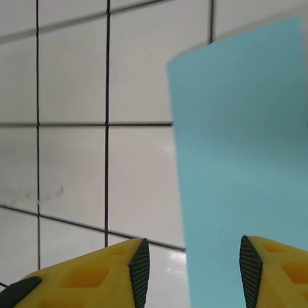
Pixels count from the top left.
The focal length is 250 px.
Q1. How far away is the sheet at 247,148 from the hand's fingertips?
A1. About 10.1 cm

